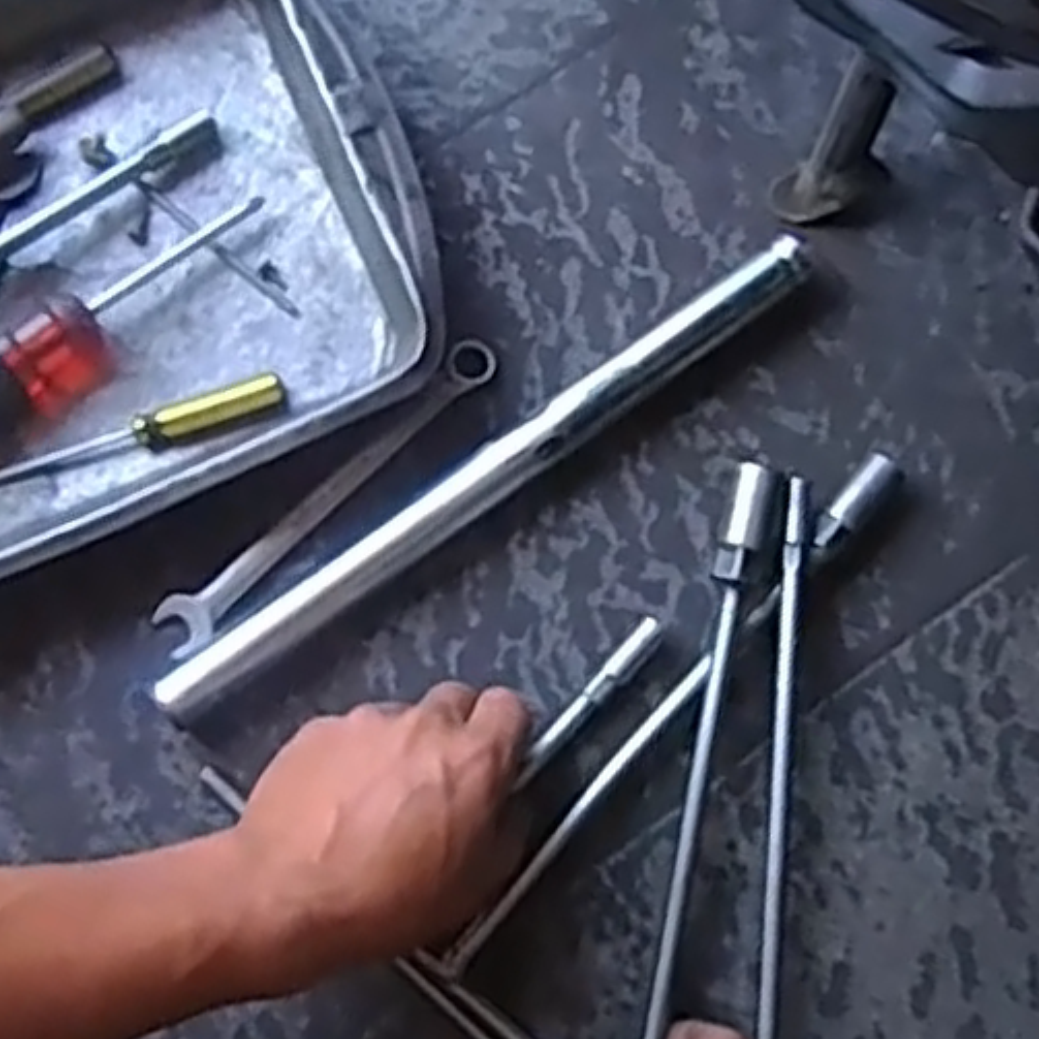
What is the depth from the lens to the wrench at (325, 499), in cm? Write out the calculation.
Edges: (176, 630), (486, 343)
Actual size parallel to the image plane ≈ 18.2 cm
Size in pixels = √((486 − 176)² + (630 − 343)²) = 422 px
Focal length ≈ 1380 px
Depth = focal length × actual size ÷ size in pixels = 1380 × 18.2 ÷ 422 = 59.5 cm
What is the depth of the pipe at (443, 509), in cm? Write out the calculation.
Edges: (162, 713), (808, 250)
Actual size parallel to the image plane ≈ 33.9 cm
Size in pixels = √((808 − 162)² + (713 − 250)²) = 795 px
Depth = focal length × actual size ÷ size in pixels = 1380 × 33.9 ÷ 795 = 58.8 cm
